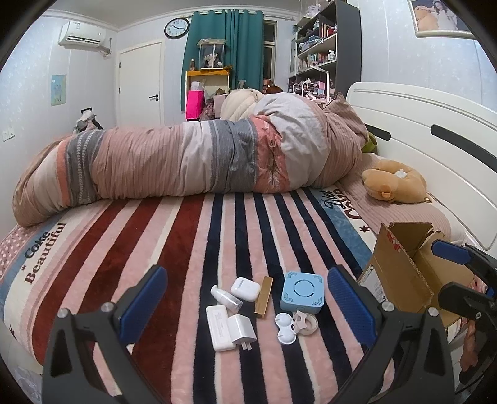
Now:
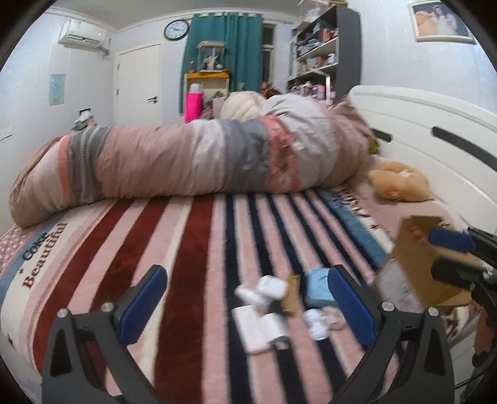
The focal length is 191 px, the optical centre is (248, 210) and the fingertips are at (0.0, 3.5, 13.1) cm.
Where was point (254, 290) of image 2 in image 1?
[227, 290]
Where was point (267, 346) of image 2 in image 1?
[233, 346]
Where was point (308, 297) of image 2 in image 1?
[281, 300]
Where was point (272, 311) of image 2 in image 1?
[243, 312]
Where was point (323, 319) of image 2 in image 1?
[293, 324]
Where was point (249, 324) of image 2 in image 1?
[218, 323]
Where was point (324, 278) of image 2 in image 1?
[300, 282]
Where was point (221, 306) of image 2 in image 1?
[195, 304]
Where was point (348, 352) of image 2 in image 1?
[316, 359]
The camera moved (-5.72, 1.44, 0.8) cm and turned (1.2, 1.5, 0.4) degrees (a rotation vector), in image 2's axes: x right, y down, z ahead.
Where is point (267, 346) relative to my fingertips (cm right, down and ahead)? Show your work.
Same point in image 1: (233, 346)
Lens distortion: too large to triangulate
Depth: about 22.9 cm
Right of the camera: about 2.8 cm
Down from the camera: about 20.1 cm
From the fingertips = (right, down, depth) - fingertips = (2.8, 20.1, 22.9) - (0.0, 3.5, 13.1) = (2.8, 16.6, 9.8) cm
Would closing now pinch that exact spot? no
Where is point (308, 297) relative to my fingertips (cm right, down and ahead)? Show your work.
Same point in image 1: (281, 300)
Lens distortion: too large to triangulate
Depth: about 30.7 cm
Right of the camera: about 10.8 cm
Down from the camera: about 15.6 cm
From the fingertips = (right, down, depth) - fingertips = (10.8, 15.6, 30.7) - (0.0, 3.5, 13.1) = (10.8, 12.1, 17.6) cm
Would closing now pinch that exact spot? no
